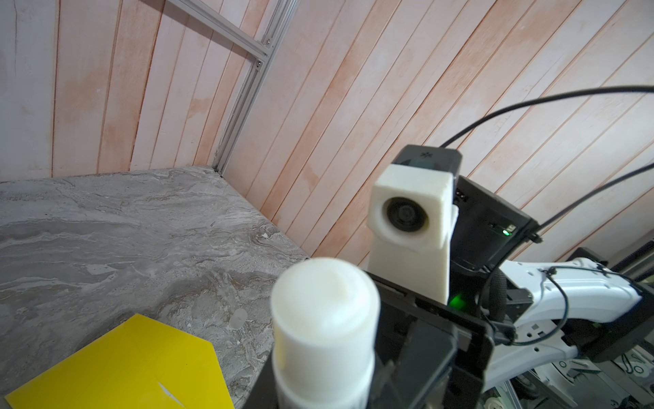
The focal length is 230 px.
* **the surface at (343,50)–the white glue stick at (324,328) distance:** 73.7 cm
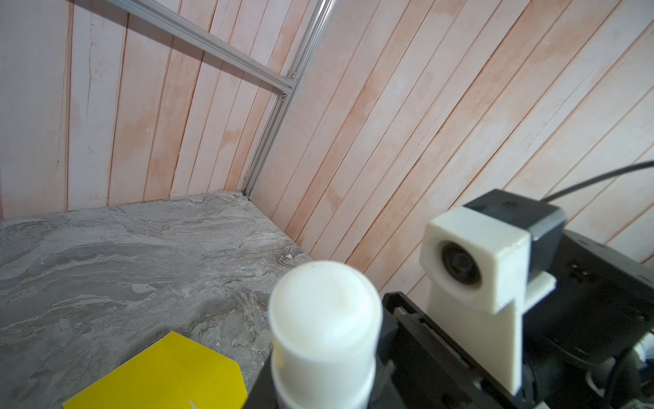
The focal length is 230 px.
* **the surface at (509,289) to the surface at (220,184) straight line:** 80.4 cm
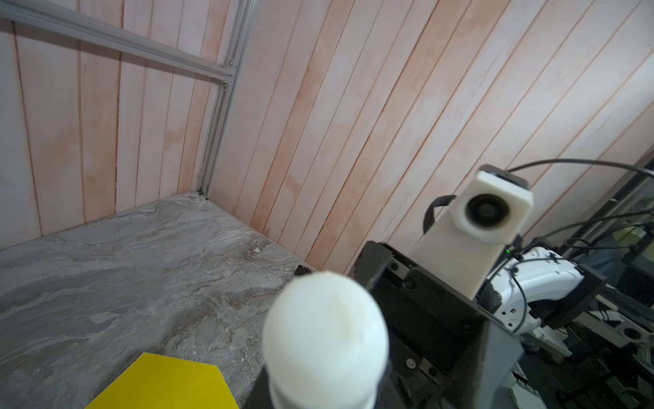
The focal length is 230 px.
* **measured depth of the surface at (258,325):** 50.5 cm
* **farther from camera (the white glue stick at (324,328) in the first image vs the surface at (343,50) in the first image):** the surface at (343,50) in the first image
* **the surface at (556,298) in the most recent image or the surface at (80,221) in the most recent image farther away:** the surface at (80,221) in the most recent image
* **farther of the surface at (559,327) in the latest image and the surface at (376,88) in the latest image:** the surface at (376,88) in the latest image
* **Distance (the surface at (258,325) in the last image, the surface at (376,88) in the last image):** 63.3 cm
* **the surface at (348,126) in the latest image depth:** 67.3 cm
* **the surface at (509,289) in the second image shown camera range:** 8.6 cm
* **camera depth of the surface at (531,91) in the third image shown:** 53.7 cm
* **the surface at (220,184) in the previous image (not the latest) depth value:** 77.1 cm
